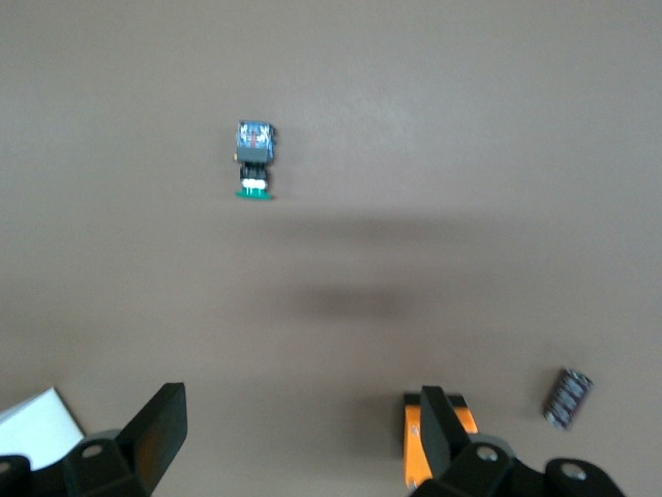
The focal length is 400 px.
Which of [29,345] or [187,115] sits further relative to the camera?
[29,345]

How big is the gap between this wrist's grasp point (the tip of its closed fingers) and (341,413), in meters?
0.36

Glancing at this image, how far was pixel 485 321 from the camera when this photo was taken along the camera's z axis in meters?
0.46

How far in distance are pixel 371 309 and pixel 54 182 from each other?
1.309 ft

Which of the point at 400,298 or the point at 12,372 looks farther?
the point at 12,372

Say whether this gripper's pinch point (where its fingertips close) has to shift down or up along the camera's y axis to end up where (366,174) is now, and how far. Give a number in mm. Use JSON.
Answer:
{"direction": "up", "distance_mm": 142}

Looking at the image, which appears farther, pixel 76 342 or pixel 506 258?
pixel 76 342

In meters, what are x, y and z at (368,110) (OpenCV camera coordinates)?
(0.037, -0.147, 0.420)

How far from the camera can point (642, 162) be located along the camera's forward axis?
0.41m

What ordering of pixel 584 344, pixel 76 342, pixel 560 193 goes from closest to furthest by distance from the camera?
pixel 560 193
pixel 584 344
pixel 76 342

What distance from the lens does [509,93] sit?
0.41 metres

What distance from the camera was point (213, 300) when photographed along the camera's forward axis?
1.569ft

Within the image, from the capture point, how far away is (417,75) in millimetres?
409

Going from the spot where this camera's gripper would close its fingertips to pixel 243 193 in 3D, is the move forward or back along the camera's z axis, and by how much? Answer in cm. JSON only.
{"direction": "forward", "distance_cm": 25.5}

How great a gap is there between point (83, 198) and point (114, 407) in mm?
273

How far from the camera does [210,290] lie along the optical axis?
47.5cm

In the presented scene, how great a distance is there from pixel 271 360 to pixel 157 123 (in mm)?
303

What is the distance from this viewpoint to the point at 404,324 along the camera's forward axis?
46.4 centimetres

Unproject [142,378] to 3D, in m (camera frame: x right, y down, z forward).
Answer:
(-0.244, 0.164, 0.508)

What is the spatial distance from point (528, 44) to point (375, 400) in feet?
1.39

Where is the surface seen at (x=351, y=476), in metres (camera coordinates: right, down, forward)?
(0.023, 0.292, 0.512)

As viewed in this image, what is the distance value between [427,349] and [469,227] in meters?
0.15

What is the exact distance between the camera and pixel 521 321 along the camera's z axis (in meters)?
0.45

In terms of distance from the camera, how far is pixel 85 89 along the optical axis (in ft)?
1.44

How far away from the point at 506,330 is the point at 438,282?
0.10 meters

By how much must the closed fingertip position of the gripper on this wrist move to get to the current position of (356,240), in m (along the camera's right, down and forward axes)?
(0.036, -0.070, 0.286)

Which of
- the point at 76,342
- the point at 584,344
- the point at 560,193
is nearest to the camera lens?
the point at 560,193
